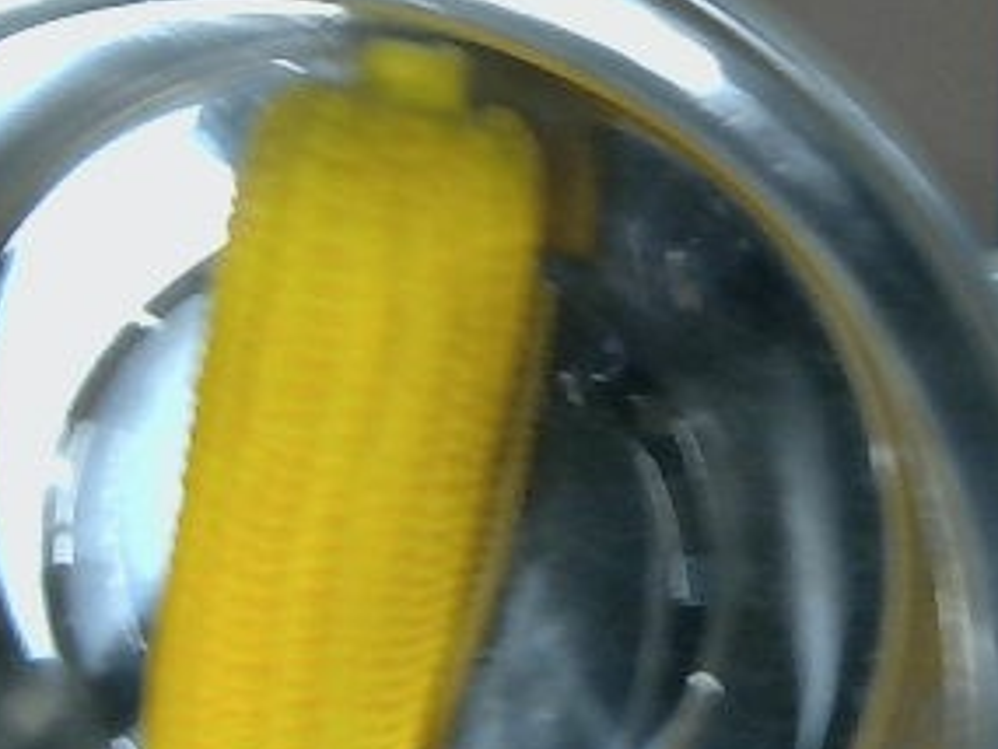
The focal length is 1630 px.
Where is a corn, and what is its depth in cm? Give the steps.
Pixel: (365, 386)
Edges: (187, 479), (501, 533)
Apparent size = √((501 − 187)² + (533 − 479)²) = 319 px
Physical size ≈ 5.4 cm
Depth = focal length × physical size ÷ apparent size = 1630 × 5.4 ÷ 319 = 27.6 cm
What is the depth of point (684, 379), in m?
0.30
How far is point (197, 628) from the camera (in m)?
0.26
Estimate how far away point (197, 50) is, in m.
0.28
